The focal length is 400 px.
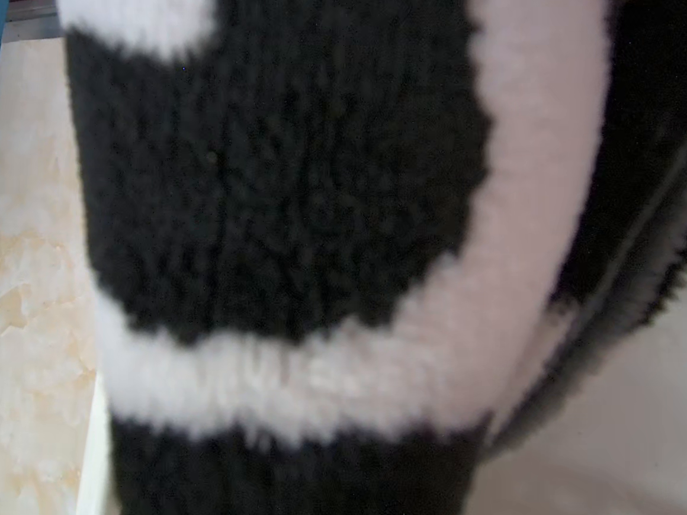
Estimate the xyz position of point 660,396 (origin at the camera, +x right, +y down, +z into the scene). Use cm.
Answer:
(10.3, 4.3, 15.2)

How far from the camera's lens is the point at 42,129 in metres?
0.269

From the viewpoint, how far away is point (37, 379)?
0.245m

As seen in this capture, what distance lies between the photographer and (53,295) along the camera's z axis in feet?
0.812

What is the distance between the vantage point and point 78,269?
9.57 inches

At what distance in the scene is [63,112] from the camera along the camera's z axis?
0.264 metres

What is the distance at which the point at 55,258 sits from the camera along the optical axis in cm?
25.1

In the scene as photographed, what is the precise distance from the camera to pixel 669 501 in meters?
0.148

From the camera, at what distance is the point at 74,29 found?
0.057 metres

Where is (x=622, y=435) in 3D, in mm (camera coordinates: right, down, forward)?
(92, 56, 153)

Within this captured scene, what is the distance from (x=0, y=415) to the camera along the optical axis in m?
0.253

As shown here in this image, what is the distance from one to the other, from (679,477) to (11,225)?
390mm

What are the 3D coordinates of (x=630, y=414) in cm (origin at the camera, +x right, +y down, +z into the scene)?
(9.5, 4.9, 15.3)
